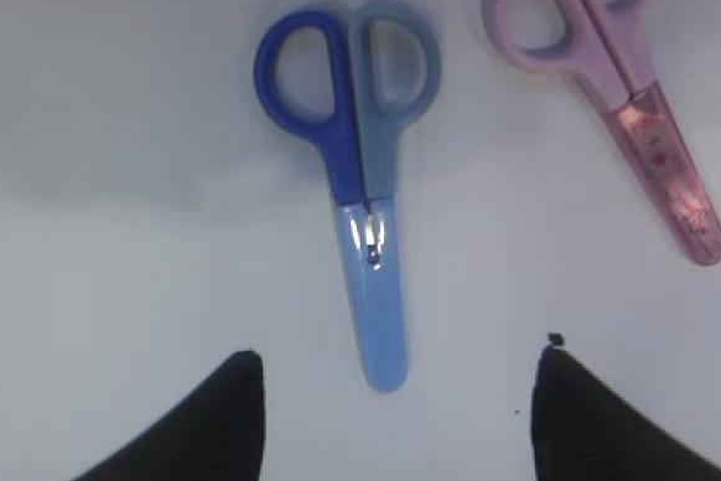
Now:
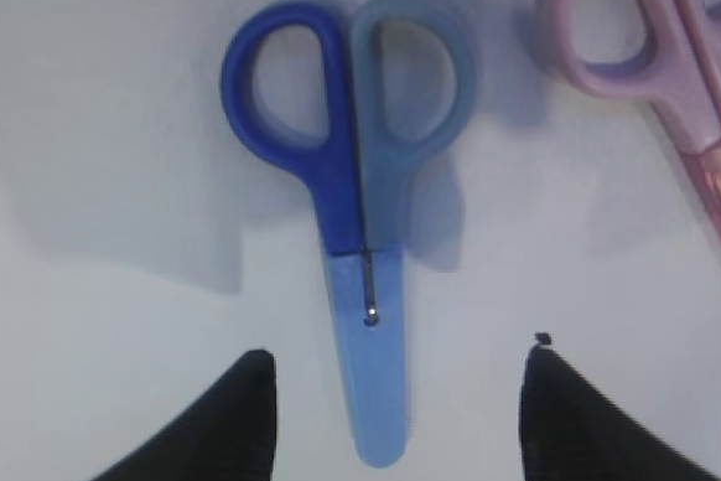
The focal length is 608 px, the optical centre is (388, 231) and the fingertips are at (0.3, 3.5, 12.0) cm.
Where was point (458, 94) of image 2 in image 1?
[429, 74]
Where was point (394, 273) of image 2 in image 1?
[389, 219]
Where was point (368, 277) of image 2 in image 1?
[369, 223]
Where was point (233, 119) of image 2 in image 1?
[263, 99]
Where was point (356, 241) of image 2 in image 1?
[358, 193]
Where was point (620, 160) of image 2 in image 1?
[555, 123]
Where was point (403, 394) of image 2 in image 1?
[401, 326]
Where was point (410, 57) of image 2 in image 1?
[392, 49]
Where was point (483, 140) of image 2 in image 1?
[450, 112]
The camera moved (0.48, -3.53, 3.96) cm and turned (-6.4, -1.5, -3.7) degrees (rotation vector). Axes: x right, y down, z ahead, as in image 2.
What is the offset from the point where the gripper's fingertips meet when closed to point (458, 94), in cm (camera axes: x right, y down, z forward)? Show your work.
Match in image 1: (429, 74)
Lens distortion: small
Corrected for the turn = (429, 74) rotated by (6.4, 1.5, 3.7) degrees = (459, 2)
Disparity in y = 2 - 94 = -92 px
Pixels from centre = 2 - 231 = -229 px
Depth = (focal length * move down - pixels from centre * move ahead) / disparity = (608 * (-3.53) - (-229) * 3.96) / (-92) = (-2146.24 - (-906.84)) / (-92) = -1239.4 / (-92) = 13.5 cm
Right of the camera = (x - centre x) * depth / focal length = (458 - 388) * 13.5 / 608 = 1.6 cm
Down from the camera = (y - centre y) * depth / focal length = (94 - 231) * 13.5 / 608 = -3.0 cm
Offset = (right, down, depth) - fingertips = (1.6, -3.0, 13.5) - (0.3, 3.5, 12.0) = (1.3, -6.5, 1.5) cm
Is that point where the fingertips would close? no
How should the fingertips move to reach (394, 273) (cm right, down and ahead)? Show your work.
Match in image 1: (389, 219)
Lens distortion: small
Corrected for the turn = (389, 219) rotated by (6.4, 1.5, 3.7) degrees = (408, 151)
Disparity in y = 151 - 273 = -122 px
Pixels from centre = 151 - 231 = -80 px
Depth = (focal length * move down - pixels from centre * move ahead) / disparity = (608 * (-3.53) - (-80) * 3.96) / (-122) = (-2146.24 - (-316.8)) / (-122) = -1829.44 / (-122) = 15.0 cm
Right of the camera = (x - centre x) * depth / focal length = (394 - 388) * 15.0 / 608 = 0.1 cm
Down from the camera = (y - centre y) * depth / focal length = (273 - 231) * 15.0 / 608 = 1.0 cm
Offset = (right, down, depth) - fingertips = (0.1, 1.0, 15.0) - (0.3, 3.5, 12.0) = (-0.2, -2.5, 3.0) cm
Is that point where the fingertips would close? no
